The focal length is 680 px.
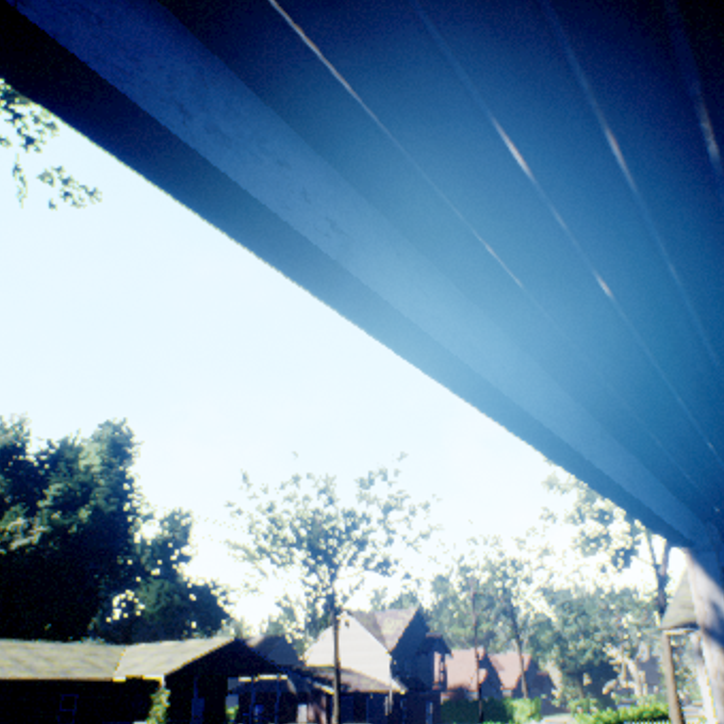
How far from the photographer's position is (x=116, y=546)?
204ft

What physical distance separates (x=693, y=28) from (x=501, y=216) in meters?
0.73

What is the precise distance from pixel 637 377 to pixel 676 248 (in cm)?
107

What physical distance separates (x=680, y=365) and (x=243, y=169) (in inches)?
90.5

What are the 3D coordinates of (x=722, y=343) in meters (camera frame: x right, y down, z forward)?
(1.54, -0.08, 2.82)

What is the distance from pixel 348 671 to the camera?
66518 mm

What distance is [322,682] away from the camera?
194 ft

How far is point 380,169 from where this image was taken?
1882 mm

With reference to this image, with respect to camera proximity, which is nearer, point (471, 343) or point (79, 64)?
point (79, 64)

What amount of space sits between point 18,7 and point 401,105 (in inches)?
33.5

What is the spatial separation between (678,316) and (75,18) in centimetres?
227

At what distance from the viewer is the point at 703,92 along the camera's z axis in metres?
1.62

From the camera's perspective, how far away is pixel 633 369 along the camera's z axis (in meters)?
3.05

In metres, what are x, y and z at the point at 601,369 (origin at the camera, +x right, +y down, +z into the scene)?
(1.10, 0.03, 3.05)

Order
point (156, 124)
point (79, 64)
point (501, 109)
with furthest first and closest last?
point (501, 109) > point (156, 124) > point (79, 64)

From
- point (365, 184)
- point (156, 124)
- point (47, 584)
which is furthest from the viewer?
point (47, 584)

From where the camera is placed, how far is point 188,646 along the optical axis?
44.9 meters

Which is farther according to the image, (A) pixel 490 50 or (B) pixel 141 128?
(A) pixel 490 50

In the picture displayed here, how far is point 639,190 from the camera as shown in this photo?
1.95m

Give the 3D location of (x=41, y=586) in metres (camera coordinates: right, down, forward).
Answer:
(-25.75, 18.13, 56.63)

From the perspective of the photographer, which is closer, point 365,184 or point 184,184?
point 184,184

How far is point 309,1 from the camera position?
4.69 feet

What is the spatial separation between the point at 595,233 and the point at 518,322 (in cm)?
59
